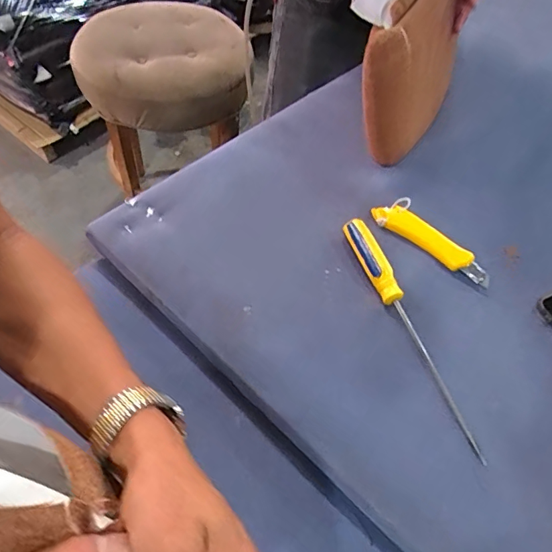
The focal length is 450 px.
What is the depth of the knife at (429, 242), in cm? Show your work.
Edge pixels: (372, 208), (488, 281)
True size across the view ≈ 17.3 cm
Apparent size = √((488 − 372)² + (281 − 208)²) = 137 px
Depth = focal length × true size ÷ apparent size = 450 × 17.3 ÷ 137 = 56.8 cm
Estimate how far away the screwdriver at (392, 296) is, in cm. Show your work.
Edge pixels: (342, 226), (486, 465)
True size across the view ≈ 30.4 cm
Apparent size = √((486 − 342)² + (465 − 226)²) = 279 px
Depth = focal length × true size ÷ apparent size = 450 × 30.4 ÷ 279 = 49.0 cm
